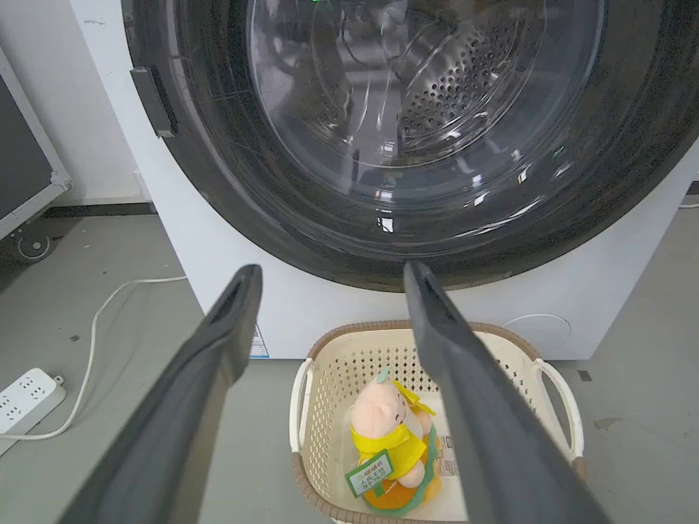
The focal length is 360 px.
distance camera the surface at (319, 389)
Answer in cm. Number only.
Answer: 47.3
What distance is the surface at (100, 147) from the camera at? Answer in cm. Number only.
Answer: 96.9
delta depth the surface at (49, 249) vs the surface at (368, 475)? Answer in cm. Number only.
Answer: 62.3
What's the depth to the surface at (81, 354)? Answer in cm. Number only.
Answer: 70.1
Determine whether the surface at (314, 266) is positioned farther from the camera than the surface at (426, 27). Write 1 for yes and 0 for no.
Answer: 1
